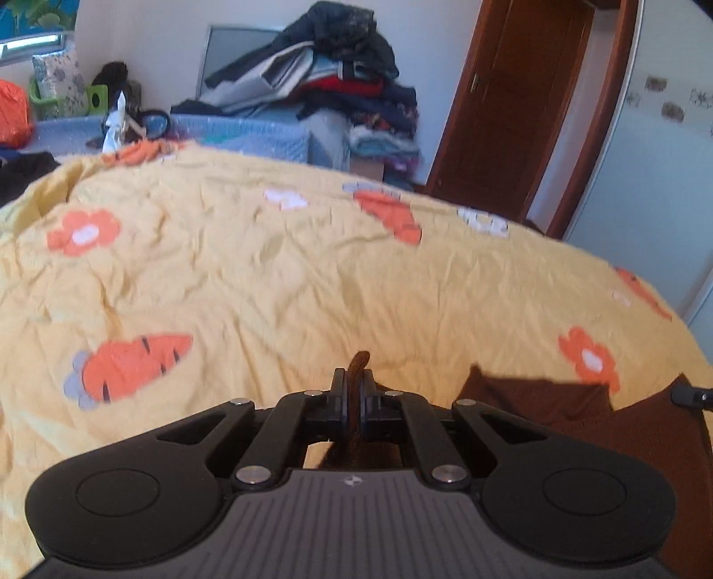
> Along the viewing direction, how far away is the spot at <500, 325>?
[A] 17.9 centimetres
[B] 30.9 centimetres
B
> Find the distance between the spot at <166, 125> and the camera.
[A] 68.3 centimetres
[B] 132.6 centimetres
A
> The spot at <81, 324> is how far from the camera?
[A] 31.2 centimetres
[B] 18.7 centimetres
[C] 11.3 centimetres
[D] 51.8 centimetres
B
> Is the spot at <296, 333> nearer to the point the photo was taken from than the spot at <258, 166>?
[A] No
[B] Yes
B
